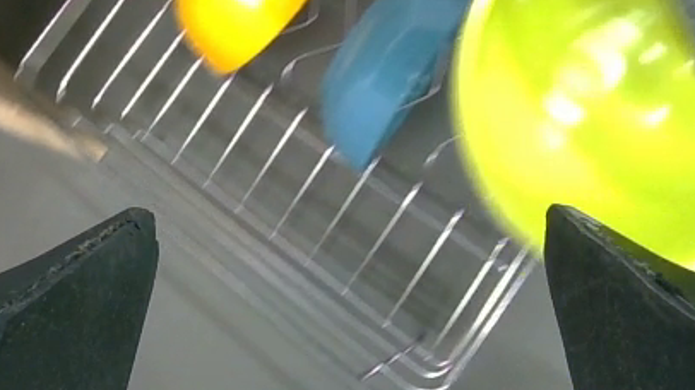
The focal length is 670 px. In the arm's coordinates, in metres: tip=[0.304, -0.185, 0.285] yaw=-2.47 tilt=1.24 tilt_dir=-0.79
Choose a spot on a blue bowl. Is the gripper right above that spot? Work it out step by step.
Blue bowl: at (387, 67)
Going straight down, the gripper lands at: (495, 319)
Gap right in the image ≈ -0.032 m
Gap up in the image ≈ 0.117 m
Image right, in the arm's axes = (cos(yaw), sin(yaw)) = (cos(-2.47), sin(-2.47)) = (-0.783, -0.622)
Image up, in the arm's axes = (-sin(yaw), cos(yaw)) = (0.622, -0.783)
Move = gap right · image right + gap up · image up = -0.032 · (-0.783, -0.622) + 0.117 · (0.622, -0.783) = (0.098, -0.072) m
Goal = tip + move = (0.304, -0.185) + (0.098, -0.072) = (0.402, -0.257) m
Distance to move = √(0.098² + (-0.072)²) = 0.122 m
Lined up (within 0.02 m)? 0.122 ≥ 0.02, so no
